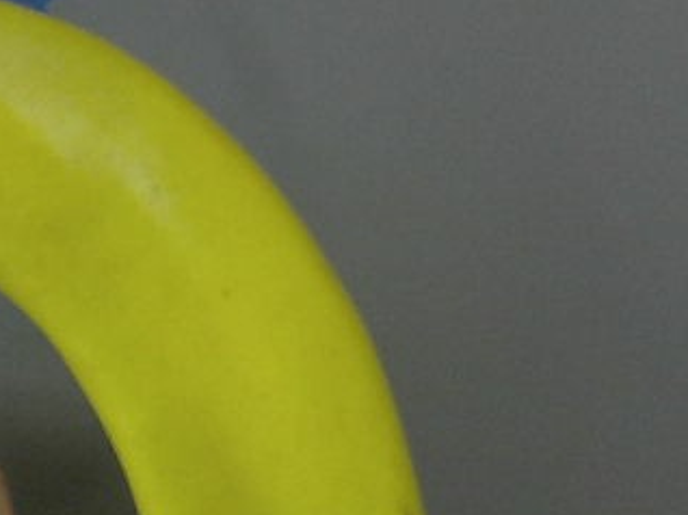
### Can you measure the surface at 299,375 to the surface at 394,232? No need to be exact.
Approx. 17 cm.

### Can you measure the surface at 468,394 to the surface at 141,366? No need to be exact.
Approx. 18 cm.

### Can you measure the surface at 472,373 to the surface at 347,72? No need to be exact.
Approx. 9 cm.

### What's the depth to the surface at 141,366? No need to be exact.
Approx. 13 cm.

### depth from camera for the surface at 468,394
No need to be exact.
Approx. 30 cm.

